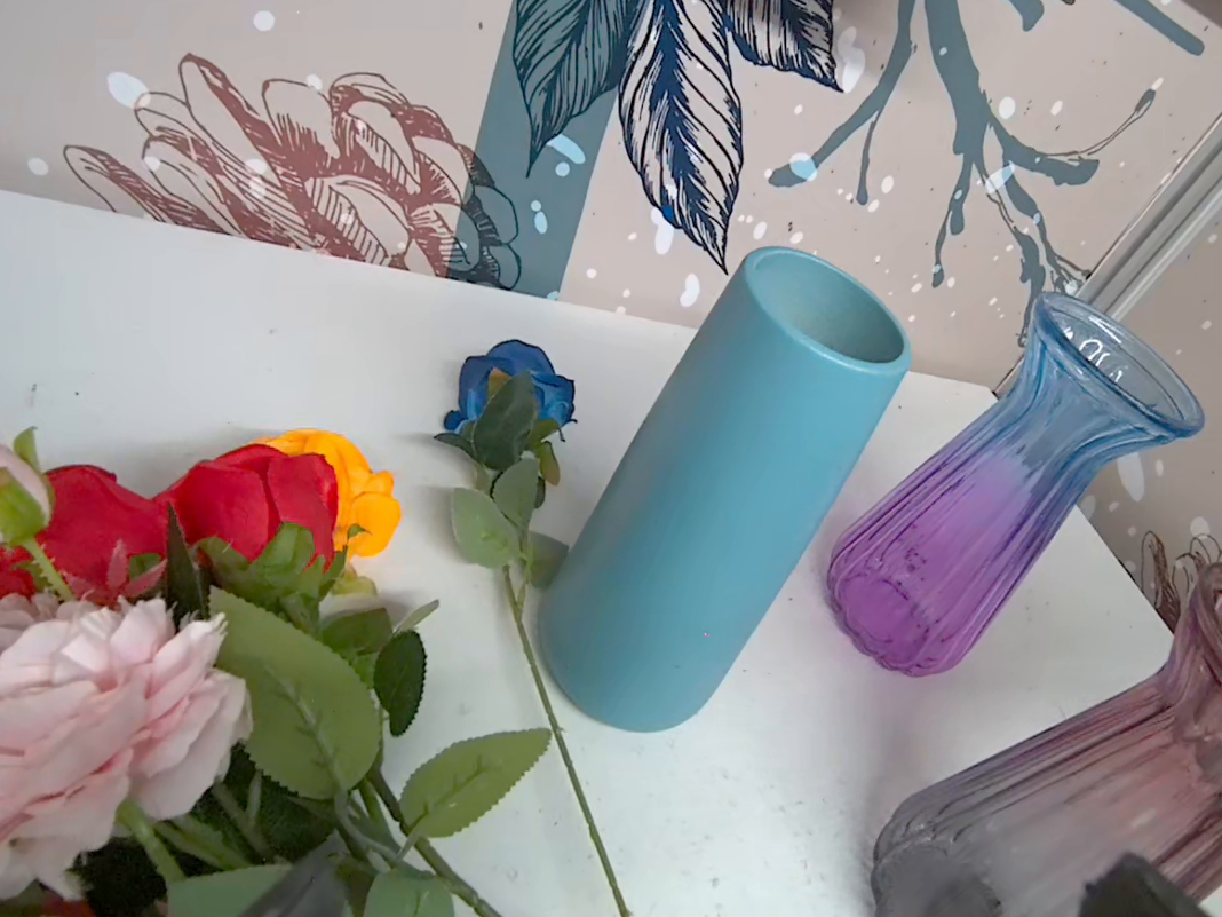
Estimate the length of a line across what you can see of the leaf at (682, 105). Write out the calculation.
Physical size ≈ 8.8 cm
Endpoints: (620, 115), (737, 98)
Apparent size = √((737 − 620)² + (115 − 98)²) = 118 px
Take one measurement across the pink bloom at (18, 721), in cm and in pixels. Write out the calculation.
Physical size ≈ 7.2 cm
Endpoints: (6, 598), (35, 880)
Apparent size = √((35 − 6)² + (880 − 598)²) = 283 px
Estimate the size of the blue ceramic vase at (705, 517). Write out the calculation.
Physical size ≈ 22.0 cm
Endpoints: (591, 716), (846, 276)
Apparent size = √((846 − 591)² + (716 − 276)²) = 509 px
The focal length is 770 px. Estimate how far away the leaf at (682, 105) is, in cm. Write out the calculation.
Depth = focal length × physical size / apparent size = 770 × 8.8 / 118 = 57.4 cm
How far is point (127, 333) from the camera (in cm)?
40.2
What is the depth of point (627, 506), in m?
0.324
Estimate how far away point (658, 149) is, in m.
0.576
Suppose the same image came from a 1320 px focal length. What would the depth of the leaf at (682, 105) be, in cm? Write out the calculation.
Depth = focal length × physical size / apparent size = 1320 × 8.8 / 118 = 98.4 cm
